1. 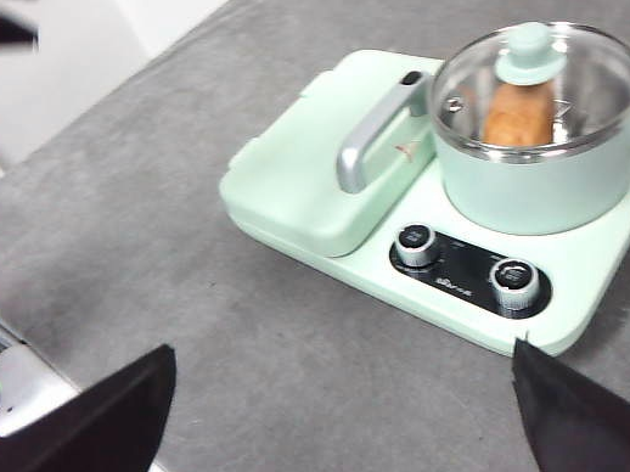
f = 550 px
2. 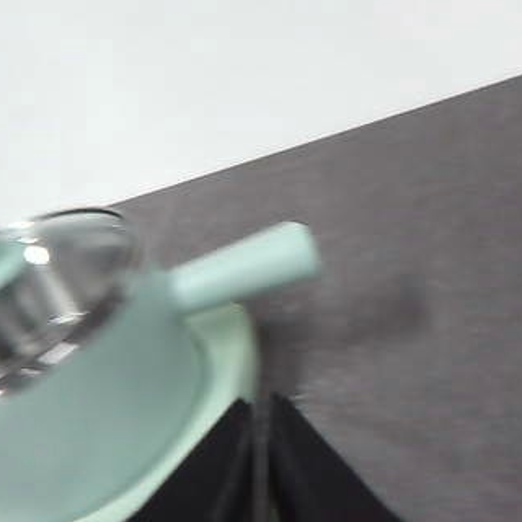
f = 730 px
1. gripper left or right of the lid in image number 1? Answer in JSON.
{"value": "left"}
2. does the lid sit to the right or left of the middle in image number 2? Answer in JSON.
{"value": "left"}
